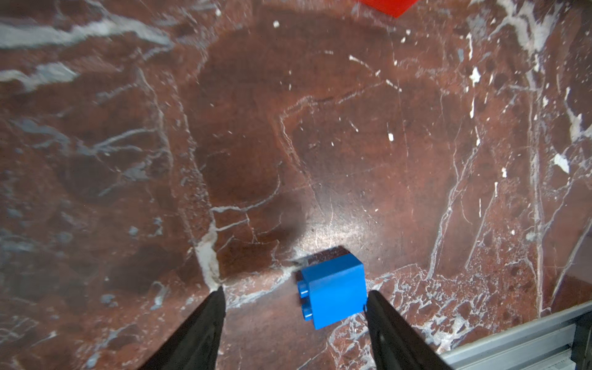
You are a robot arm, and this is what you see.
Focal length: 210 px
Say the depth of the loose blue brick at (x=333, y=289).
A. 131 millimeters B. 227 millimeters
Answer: A
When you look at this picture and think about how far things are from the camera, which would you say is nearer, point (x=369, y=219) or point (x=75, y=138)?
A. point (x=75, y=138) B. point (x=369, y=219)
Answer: A
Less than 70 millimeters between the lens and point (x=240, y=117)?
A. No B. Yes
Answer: A
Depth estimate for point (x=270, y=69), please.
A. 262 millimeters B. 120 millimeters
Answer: B
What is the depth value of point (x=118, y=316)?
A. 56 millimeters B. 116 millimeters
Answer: B
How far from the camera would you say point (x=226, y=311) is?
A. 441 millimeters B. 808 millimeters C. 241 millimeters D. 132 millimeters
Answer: D
